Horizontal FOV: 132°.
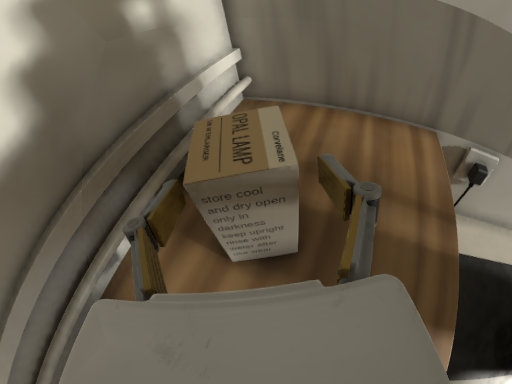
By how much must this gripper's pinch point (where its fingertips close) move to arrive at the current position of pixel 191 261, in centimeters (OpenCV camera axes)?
(-6.5, 8.1, 5.5)

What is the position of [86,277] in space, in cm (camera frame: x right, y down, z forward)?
(-17.5, 8.8, 17.0)

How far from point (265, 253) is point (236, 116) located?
0.426 ft

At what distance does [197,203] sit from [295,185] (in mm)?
63

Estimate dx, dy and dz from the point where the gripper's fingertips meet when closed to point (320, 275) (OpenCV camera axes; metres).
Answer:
(0.069, 0.086, 0.026)

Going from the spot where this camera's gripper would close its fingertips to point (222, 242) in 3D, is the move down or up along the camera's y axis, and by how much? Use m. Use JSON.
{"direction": "down", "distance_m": 0.048}

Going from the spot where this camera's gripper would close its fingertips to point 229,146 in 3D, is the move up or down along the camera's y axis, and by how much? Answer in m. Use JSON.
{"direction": "up", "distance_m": 0.024}

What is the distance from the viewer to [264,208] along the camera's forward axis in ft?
0.50

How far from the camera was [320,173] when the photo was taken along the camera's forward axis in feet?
0.56

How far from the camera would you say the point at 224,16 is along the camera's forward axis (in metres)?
0.30

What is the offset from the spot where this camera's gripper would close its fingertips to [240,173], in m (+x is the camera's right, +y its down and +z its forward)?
(-0.003, -0.005, -0.049)

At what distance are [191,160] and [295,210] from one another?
80mm

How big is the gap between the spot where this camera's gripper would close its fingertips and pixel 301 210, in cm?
9.9

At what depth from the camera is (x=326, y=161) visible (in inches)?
6.17

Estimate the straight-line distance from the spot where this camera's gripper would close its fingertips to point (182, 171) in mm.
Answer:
185

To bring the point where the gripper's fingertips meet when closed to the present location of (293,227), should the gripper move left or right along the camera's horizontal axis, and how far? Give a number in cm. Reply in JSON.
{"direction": "right", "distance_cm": 3.6}

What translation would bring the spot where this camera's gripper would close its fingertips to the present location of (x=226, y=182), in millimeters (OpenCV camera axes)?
(-11, 0, -45)

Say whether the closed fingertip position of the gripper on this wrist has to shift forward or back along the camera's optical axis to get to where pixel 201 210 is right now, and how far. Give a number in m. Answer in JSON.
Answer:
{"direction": "back", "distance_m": 0.026}

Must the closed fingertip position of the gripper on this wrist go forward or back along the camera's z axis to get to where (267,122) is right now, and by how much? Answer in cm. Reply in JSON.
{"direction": "back", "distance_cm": 2.2}

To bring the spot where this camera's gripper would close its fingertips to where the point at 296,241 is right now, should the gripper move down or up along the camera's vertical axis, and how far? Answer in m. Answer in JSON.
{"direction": "down", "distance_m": 0.050}
